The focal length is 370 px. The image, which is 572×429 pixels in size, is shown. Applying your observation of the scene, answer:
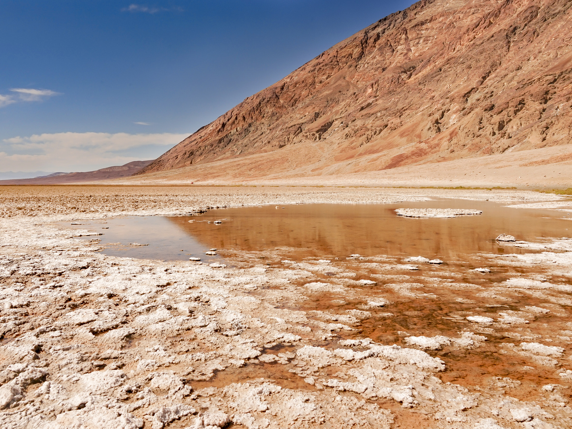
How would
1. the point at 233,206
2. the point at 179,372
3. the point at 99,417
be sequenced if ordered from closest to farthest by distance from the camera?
the point at 99,417
the point at 179,372
the point at 233,206

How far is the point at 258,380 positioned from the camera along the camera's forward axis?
2767 mm

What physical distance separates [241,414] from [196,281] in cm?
319

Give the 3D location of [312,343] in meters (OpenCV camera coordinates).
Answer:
(0.24, 1.19, 3.44)

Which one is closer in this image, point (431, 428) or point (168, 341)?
point (431, 428)

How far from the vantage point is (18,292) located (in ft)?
15.3

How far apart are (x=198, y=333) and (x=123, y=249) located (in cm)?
488

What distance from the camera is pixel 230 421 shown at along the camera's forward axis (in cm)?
230

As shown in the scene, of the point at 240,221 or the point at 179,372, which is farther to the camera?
the point at 240,221

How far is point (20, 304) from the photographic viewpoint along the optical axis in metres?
4.22

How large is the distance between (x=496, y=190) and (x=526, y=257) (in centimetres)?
3710

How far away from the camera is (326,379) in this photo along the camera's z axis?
281cm

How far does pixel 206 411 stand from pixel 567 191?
122 ft

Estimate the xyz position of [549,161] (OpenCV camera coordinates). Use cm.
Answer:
(3492, -706, 5196)

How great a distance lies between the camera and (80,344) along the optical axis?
3.29 metres

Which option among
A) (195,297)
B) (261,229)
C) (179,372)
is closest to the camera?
(179,372)

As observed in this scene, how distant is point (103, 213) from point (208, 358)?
14.7 m

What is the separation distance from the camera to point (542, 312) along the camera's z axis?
4262mm

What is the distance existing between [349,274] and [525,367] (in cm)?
299

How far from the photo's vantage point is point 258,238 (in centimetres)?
947

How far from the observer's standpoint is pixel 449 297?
189 inches

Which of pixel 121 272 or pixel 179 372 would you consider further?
pixel 121 272

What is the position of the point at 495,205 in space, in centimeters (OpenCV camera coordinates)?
(1114, -50, 2062)
